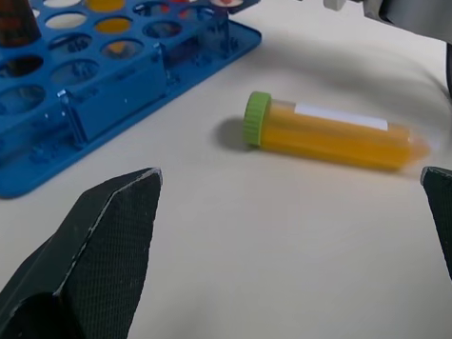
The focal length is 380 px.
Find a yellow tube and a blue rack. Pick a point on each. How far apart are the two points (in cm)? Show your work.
Yellow tube: pixel (301, 129), depth ≈ 23.7 cm
Blue rack: pixel (22, 128), depth ≈ 20.6 cm
Offset across the image ≈ 15.6 cm
Depth offset = 23.7 - 20.6 = 3.1 cm
Straight-line distance = sqrt(offset across the image^2 + depth offset^2) = sqrt(15.6^2 + 3.1^2) = 15.9 cm
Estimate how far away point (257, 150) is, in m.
0.246
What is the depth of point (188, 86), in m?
0.295
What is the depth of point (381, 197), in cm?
21.9
